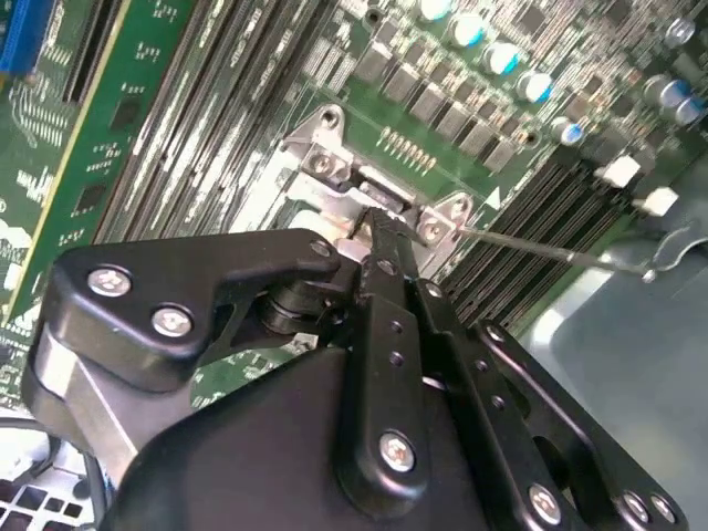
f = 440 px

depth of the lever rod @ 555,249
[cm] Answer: 17.0 cm.
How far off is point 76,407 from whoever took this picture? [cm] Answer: 6.8 cm.
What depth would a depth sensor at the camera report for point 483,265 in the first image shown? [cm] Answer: 17.3 cm.
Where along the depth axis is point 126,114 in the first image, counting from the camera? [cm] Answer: 12.4 cm.
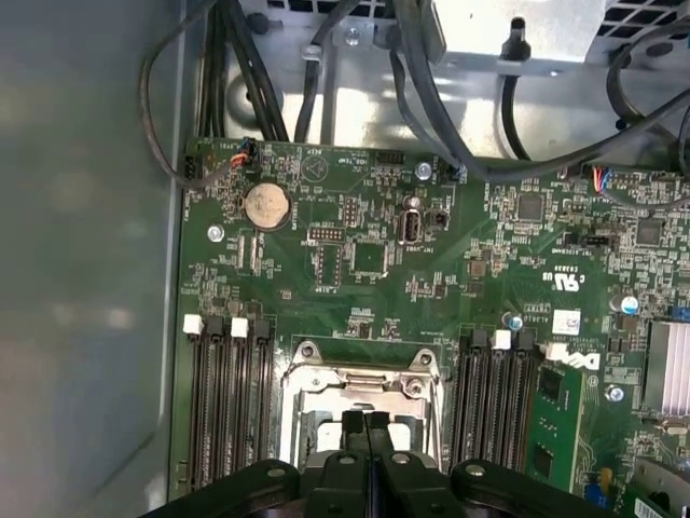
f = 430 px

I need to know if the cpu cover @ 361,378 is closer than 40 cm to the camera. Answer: Yes.
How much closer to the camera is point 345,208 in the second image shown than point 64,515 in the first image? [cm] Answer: 3.6 cm.
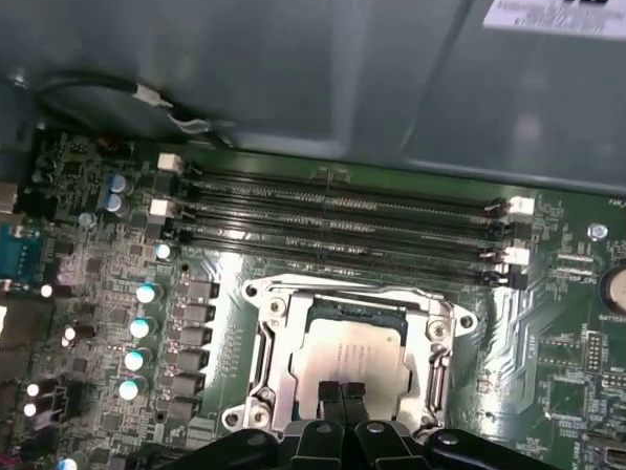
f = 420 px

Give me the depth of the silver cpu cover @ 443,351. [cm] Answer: 17.2 cm.
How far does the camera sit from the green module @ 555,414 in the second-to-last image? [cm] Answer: 18.1 cm.
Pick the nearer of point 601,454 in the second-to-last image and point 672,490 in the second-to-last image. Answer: Point 672,490 in the second-to-last image.
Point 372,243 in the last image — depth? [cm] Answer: 18.3 cm.
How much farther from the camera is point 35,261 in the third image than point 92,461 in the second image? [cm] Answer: 4.9 cm.
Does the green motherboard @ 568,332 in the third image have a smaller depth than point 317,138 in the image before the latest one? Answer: Yes.
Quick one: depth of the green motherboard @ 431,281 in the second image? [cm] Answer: 20.1 cm.
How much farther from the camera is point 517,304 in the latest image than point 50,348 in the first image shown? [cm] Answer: 11.0 cm.
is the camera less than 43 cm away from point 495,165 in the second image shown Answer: Yes.
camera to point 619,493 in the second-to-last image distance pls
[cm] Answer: 18.8 cm.
